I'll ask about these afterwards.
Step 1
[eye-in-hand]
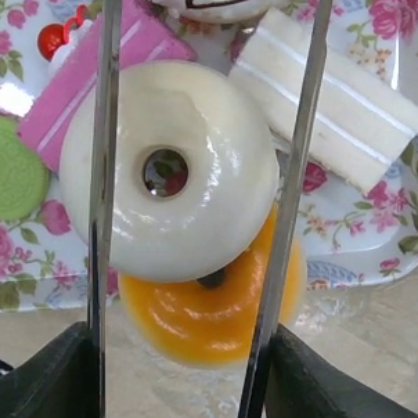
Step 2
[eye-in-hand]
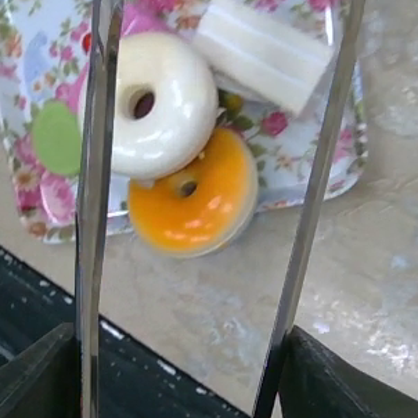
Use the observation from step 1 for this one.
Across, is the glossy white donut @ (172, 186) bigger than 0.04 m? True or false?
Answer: True.
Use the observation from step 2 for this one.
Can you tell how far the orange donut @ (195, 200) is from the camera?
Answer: 0.265 m.
